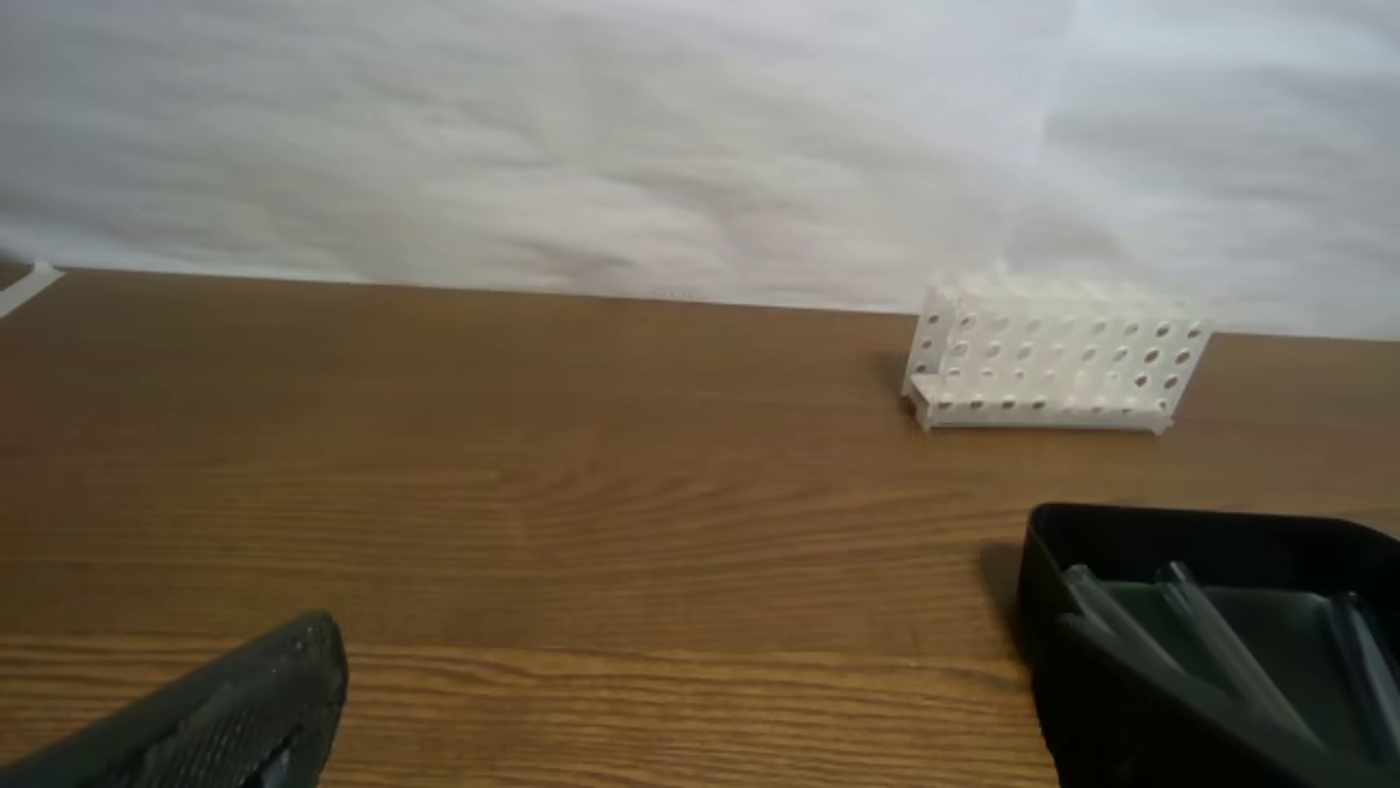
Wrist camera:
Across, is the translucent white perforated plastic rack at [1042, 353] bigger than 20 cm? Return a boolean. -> false
